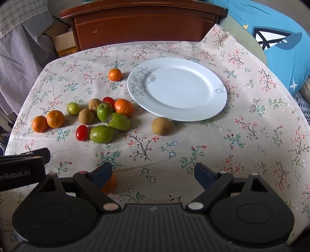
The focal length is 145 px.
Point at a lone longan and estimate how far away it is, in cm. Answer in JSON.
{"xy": [161, 126], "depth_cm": 20.6}
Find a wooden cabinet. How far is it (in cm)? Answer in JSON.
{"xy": [143, 25], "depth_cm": 34.0}
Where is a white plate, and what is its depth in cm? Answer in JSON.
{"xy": [178, 91], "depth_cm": 27.5}
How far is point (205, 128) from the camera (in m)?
0.230
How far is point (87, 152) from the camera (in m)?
0.199
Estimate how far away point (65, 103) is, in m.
0.258
